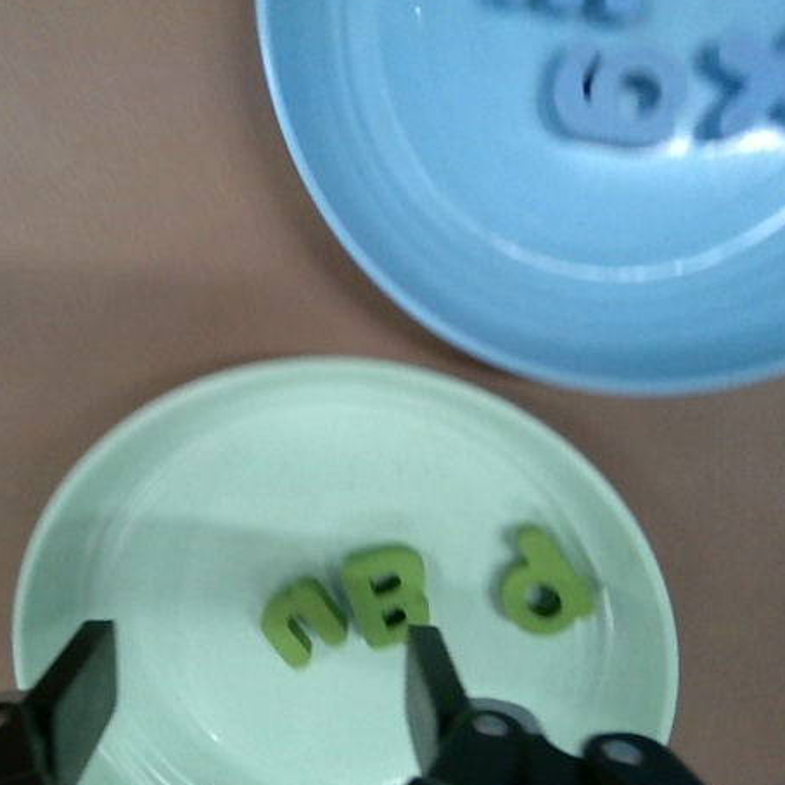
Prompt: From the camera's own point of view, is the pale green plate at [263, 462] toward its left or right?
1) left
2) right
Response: 1) left

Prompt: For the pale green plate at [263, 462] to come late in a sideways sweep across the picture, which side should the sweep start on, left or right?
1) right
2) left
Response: 1) right

